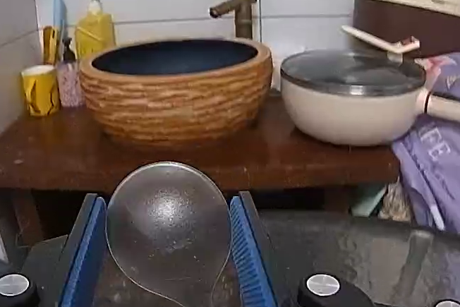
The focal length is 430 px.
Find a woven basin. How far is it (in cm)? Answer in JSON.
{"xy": [176, 91], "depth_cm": 69.4}
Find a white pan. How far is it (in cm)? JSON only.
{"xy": [355, 98], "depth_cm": 65.4}
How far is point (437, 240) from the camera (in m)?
0.44
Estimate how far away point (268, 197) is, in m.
0.74
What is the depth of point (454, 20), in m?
0.79
